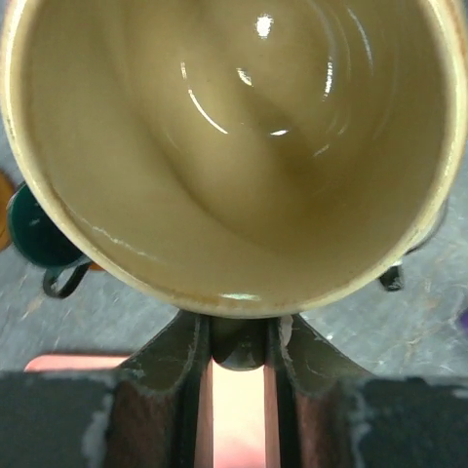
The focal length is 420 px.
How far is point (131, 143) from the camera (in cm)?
12.4
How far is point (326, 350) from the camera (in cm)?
8.6
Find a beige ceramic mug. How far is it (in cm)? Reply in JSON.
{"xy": [238, 131], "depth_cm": 14.4}
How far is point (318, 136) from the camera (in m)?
0.133
